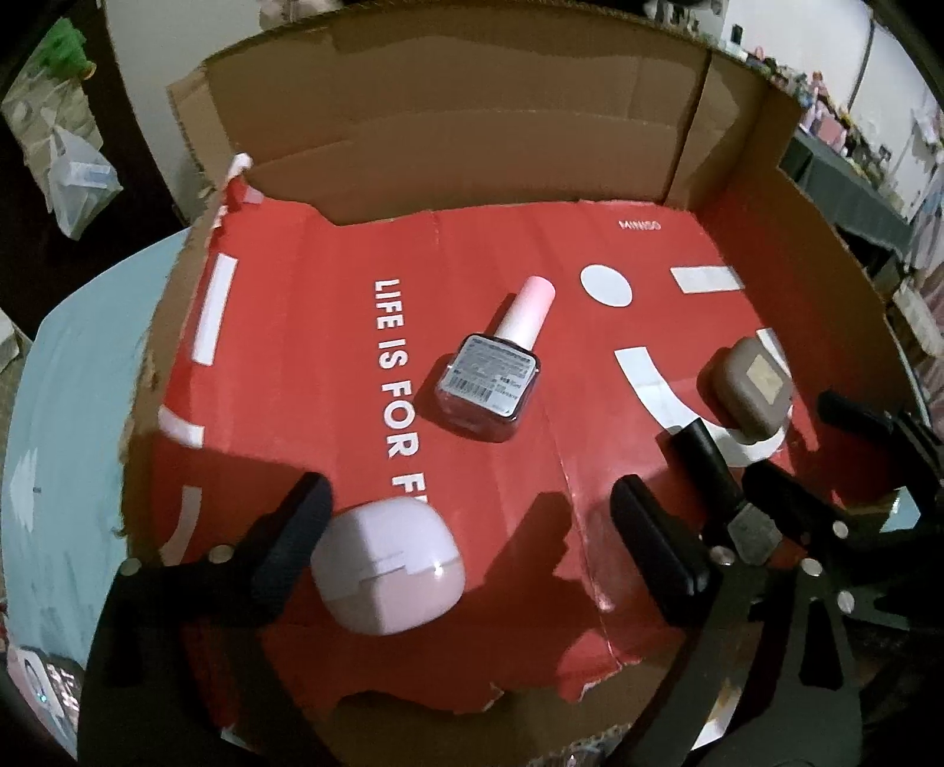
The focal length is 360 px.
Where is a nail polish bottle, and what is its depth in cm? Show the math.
Location: (487, 384)
Opposite edges: (468, 336), (539, 371)
Size in pixels = √((539 − 468)² + (371 − 336)²) = 79 px
Real size ≈ 3.1 cm
Distance = focal length × real size / size in pixels = 360 × 3.1 / 79 = 14.1 cm
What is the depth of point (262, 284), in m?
0.153
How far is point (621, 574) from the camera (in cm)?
11.9
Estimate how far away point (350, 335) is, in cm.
16.8
